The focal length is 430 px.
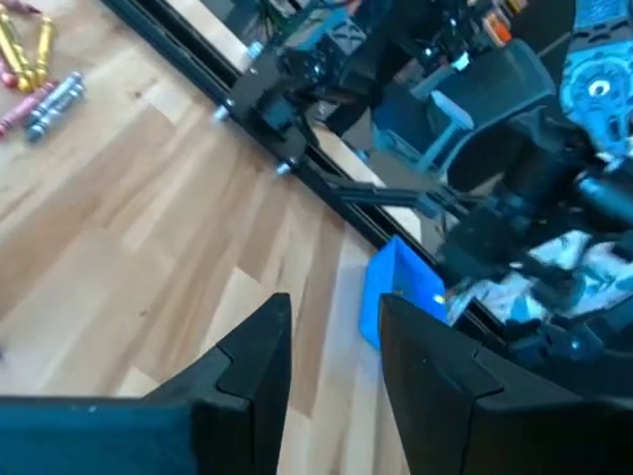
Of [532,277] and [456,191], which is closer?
[532,277]

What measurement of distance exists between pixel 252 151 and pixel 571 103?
352 millimetres

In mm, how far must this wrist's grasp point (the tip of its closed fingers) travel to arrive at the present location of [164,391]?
56

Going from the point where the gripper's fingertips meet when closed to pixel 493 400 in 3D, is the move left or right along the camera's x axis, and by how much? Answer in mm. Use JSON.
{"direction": "right", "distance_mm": 18}

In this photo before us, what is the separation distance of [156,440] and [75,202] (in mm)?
360

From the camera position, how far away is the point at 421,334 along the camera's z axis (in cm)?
8.0

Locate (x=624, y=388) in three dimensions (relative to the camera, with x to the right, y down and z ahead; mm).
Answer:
(461, 226, 649)

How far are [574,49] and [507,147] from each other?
93 millimetres

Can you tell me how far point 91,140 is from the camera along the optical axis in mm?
378

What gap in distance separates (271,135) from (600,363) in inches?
24.78

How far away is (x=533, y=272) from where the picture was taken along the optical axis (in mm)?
419

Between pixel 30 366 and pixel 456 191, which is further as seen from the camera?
pixel 456 191

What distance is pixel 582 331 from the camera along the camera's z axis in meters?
0.718

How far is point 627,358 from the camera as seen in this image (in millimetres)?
666

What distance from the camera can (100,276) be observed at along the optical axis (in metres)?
0.324

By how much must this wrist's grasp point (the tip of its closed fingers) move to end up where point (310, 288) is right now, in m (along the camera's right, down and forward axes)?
(-0.014, 0.040, 0.394)

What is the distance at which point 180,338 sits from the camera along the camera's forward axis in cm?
34.8

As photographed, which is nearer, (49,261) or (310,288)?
(49,261)

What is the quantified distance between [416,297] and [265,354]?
55.9 centimetres

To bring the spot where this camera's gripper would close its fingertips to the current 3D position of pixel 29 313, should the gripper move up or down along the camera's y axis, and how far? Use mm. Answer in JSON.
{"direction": "down", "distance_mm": 31}

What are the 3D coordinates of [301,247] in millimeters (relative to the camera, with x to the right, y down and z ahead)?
(-20, 12, 528)

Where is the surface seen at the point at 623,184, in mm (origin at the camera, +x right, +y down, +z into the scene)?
(251, -44, 357)

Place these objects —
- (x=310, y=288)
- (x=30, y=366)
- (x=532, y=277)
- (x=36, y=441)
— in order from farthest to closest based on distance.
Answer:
(x=310, y=288) > (x=532, y=277) > (x=30, y=366) > (x=36, y=441)

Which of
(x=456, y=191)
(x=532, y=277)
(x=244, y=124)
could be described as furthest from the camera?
(x=244, y=124)

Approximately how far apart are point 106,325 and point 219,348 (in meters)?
0.279

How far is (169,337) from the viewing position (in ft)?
1.125

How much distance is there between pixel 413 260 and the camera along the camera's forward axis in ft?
1.969
